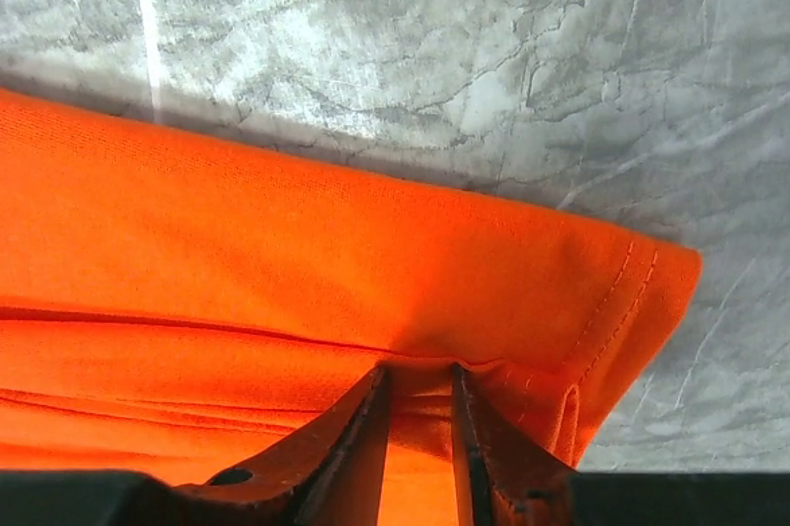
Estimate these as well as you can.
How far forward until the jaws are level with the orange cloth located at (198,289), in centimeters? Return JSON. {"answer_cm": 1.2}
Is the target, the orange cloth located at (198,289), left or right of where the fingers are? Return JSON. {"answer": "left"}
